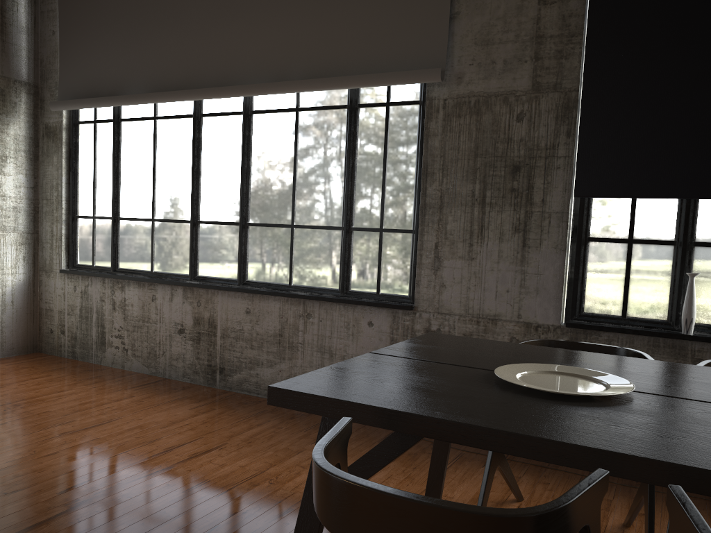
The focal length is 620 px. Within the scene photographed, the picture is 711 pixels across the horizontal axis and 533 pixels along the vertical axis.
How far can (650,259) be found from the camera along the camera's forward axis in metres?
4.23

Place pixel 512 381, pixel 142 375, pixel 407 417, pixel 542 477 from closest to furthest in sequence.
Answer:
pixel 407 417
pixel 512 381
pixel 542 477
pixel 142 375

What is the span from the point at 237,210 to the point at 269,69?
51.9 inches

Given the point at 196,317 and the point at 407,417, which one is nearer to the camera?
the point at 407,417

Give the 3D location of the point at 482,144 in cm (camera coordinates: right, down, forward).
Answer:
(95, -107, 463)

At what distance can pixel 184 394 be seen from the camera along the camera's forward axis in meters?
5.69

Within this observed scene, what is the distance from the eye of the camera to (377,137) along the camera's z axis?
16.9ft

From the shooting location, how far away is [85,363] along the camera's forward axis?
6.75 meters

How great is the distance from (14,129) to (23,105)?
30 centimetres

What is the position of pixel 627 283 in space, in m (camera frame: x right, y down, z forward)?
(1.90, -0.02, 4.30)

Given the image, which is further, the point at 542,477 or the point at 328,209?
the point at 328,209

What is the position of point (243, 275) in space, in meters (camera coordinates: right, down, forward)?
(-1.06, -0.10, 5.84)

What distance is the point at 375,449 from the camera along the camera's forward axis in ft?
6.95

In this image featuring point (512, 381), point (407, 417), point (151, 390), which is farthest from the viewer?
point (151, 390)

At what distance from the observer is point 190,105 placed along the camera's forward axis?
6.06 m

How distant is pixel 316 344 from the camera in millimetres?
5406

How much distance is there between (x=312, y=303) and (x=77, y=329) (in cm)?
310

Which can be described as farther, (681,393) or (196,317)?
(196,317)

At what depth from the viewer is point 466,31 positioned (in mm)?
4643

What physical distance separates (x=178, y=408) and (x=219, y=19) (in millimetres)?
3534

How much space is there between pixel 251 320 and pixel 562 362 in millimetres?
3438

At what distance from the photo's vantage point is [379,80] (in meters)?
4.83

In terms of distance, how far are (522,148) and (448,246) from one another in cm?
90
